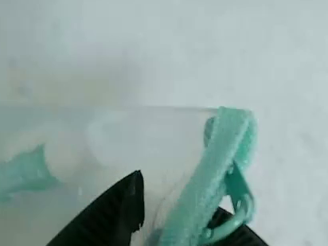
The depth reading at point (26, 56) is 19.3cm.
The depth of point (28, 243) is 18.1cm.
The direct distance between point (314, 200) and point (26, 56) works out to 16.6cm.
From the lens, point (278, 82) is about 18.1cm away.
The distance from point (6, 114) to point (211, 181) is 13.0cm.
